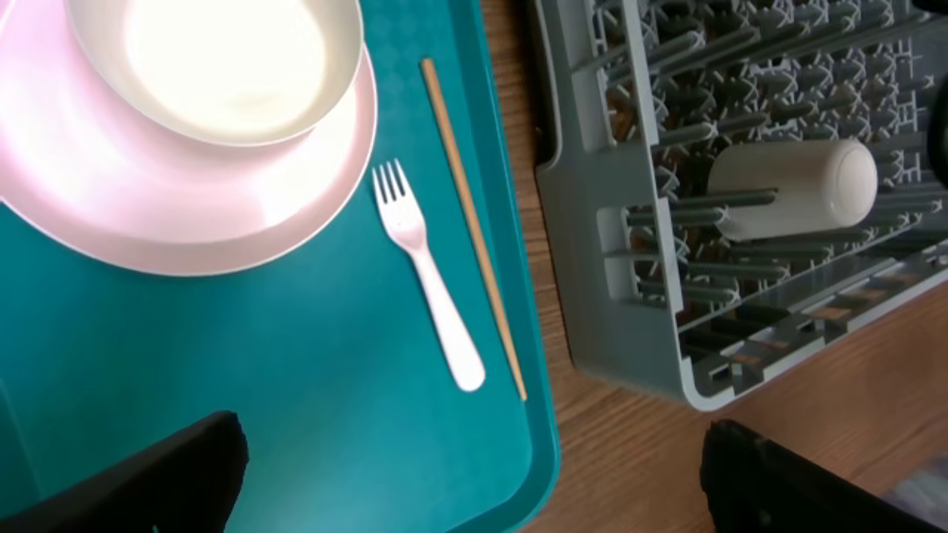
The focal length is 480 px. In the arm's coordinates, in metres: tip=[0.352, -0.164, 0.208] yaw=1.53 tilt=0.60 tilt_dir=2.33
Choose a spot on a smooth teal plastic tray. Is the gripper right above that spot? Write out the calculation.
Smooth teal plastic tray: at (291, 342)
Spot straight below the gripper: (321, 309)
Offset right in the image ≈ -0.018 m
Offset up in the image ≈ -0.019 m
Image right, in the arm's axes = (cos(yaw), sin(yaw)) = (cos(1.53), sin(1.53)) = (0.041, 0.999)
Image up, in the arm's axes = (-sin(yaw), cos(yaw)) = (-0.999, 0.041)
Move = offset right × image right + offset up × image up = -0.018 × (0.041, 0.999) + (-0.019) × (-0.999, 0.041) = (0.018, -0.019) m
Target = tip + move = (0.352, -0.164) + (0.018, -0.019) = (0.370, -0.183) m
Distance to move = √(0.018² + (-0.019)²) = 0.026 m
Lined up (within 0.02 m)? 0.026 ≥ 0.02, so no
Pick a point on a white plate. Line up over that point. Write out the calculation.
White plate: at (175, 206)
Spot straight below the gripper: (321, 309)
Offset right in the image ≈ -0.074 m
Offset up in the image ≈ 0.058 m
Image right, in the arm's axes = (cos(yaw), sin(yaw)) = (cos(1.53), sin(1.53)) = (0.041, 0.999)
Image up, in the arm's axes = (-sin(yaw), cos(yaw)) = (-0.999, 0.041)
Move = offset right × image right + offset up × image up = -0.074 × (0.041, 0.999) + 0.058 × (-0.999, 0.041) = (-0.061, -0.072) m
Target = tip + move = (0.352, -0.164) + (-0.061, -0.072) = (0.291, -0.236) m
Distance to move = √((-0.061)² + (-0.072)²) = 0.094 m
Lined up before moving (within 0.02 m)? 0.094 ≥ 0.02, so no
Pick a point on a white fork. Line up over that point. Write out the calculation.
White fork: at (403, 219)
Spot straight below the gripper: (321, 309)
Offset right in the image ≈ 0.048 m
Offset up in the image ≈ 0.054 m
Image right, in the arm's axes = (cos(yaw), sin(yaw)) = (cos(1.53), sin(1.53)) = (0.041, 0.999)
Image up, in the arm's axes = (-sin(yaw), cos(yaw)) = (-0.999, 0.041)
Move = offset right × image right + offset up × image up = 0.048 × (0.041, 0.999) + 0.054 × (-0.999, 0.041) = (-0.052, 0.050) m
Target = tip + move = (0.352, -0.164) + (-0.052, 0.050) = (0.300, -0.114) m
Distance to move = √((-0.052)² + 0.050²) = 0.072 m
Lined up before moving (within 0.02 m)? 0.072 ≥ 0.02, so no
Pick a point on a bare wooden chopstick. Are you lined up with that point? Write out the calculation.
Bare wooden chopstick: at (433, 82)
Spot straight below the gripper: (321, 309)
Offset right in the image ≈ 0.066 m
Offset up in the image ≈ 0.141 m
Image right, in the arm's axes = (cos(yaw), sin(yaw)) = (cos(1.53), sin(1.53)) = (0.041, 0.999)
Image up, in the arm's axes = (-sin(yaw), cos(yaw)) = (-0.999, 0.041)
Move = offset right × image right + offset up × image up = 0.066 × (0.041, 0.999) + 0.141 × (-0.999, 0.041) = (-0.138, 0.072) m
Target = tip + move = (0.352, -0.164) + (-0.138, 0.072) = (0.214, -0.092) m
Distance to move = √((-0.138)² + 0.072²) = 0.156 m
Lined up (within 0.02 m)? 0.156 ≥ 0.02, so no
